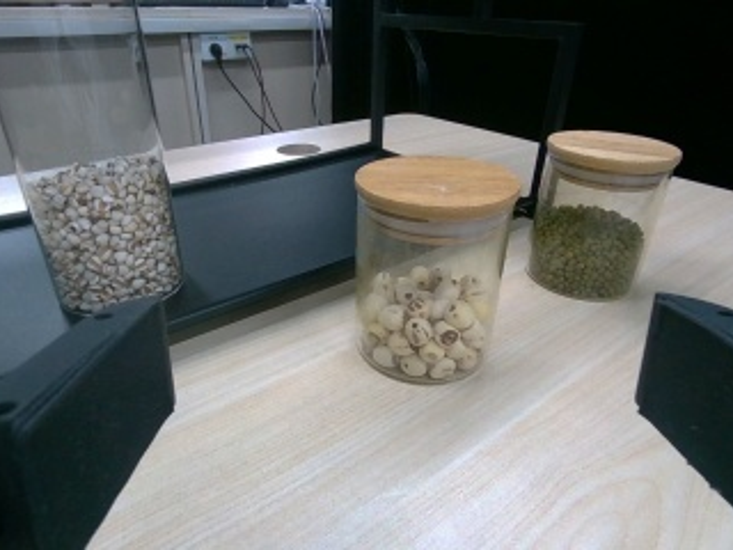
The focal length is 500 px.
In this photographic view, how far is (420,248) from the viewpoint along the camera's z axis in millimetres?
196

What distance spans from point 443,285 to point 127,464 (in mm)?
145

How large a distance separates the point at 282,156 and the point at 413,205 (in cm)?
41.0

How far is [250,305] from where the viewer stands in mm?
283

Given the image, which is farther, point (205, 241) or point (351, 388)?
point (205, 241)

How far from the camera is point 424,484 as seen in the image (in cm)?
17.8

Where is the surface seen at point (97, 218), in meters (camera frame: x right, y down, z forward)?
(-0.125, -0.026, 0.229)

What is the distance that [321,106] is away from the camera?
92.89 inches

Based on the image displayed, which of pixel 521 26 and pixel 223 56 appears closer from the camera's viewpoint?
pixel 521 26

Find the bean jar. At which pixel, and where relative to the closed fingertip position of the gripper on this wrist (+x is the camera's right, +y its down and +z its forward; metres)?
(601, 216), offset (0.121, -0.040, 0.161)

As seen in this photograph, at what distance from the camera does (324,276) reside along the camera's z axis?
290 millimetres

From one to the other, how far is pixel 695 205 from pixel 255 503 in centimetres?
45.9

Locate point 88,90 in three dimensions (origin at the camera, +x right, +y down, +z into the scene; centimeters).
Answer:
(-11.6, -7.7, 20.6)

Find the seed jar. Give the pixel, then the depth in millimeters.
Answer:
(436, 269), 200 millimeters

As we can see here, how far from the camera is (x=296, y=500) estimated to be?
6.71 inches

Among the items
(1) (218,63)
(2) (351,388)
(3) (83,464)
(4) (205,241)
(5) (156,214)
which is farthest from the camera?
(1) (218,63)

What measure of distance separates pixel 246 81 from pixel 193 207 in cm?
193.6

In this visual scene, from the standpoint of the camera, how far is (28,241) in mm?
337

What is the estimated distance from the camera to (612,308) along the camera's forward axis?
28.9 centimetres
